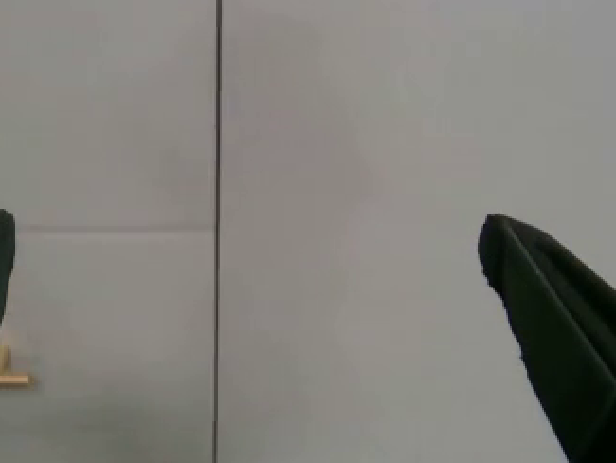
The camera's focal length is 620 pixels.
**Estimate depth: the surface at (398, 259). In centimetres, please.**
42.4 centimetres

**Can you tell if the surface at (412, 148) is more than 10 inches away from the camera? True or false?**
true

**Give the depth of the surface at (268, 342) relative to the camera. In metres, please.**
0.469 metres

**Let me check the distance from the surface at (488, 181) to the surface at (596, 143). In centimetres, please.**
5.9 centimetres

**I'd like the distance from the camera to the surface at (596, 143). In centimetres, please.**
37.4 centimetres

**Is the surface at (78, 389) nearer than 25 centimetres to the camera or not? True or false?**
false

